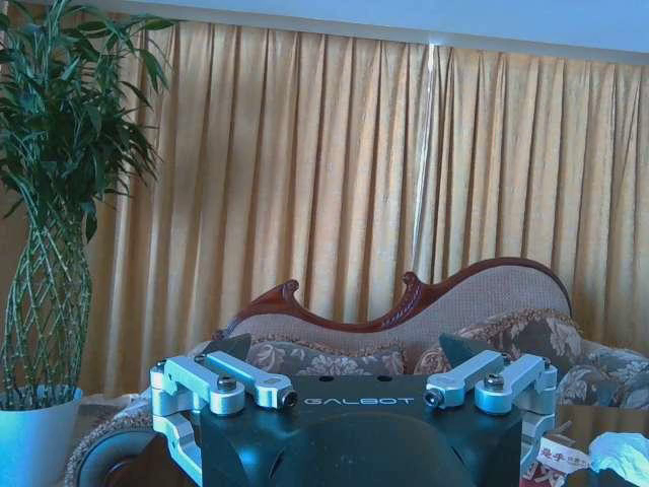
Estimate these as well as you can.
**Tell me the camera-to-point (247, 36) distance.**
2.38 m

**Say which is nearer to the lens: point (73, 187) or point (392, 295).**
point (73, 187)

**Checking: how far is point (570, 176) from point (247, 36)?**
2.17 m

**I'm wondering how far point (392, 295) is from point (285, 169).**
0.99 m

